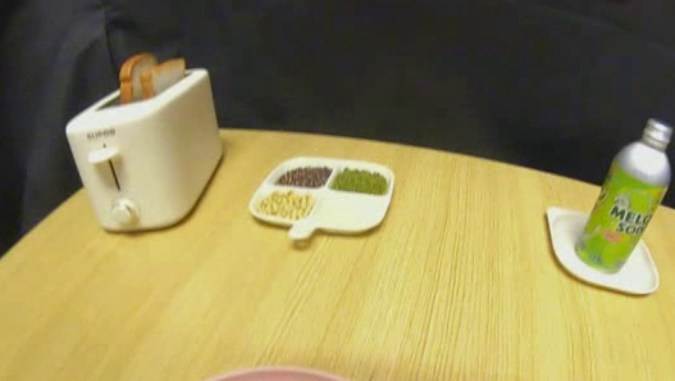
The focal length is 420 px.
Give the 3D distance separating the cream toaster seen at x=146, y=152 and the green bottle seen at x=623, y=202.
0.475 meters.

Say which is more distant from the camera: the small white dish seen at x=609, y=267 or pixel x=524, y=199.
Pixel x=524, y=199.

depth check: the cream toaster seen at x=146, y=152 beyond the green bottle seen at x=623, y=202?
Yes.

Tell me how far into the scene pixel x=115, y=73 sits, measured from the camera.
0.868 meters.

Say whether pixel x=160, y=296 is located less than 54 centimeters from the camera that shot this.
Yes.

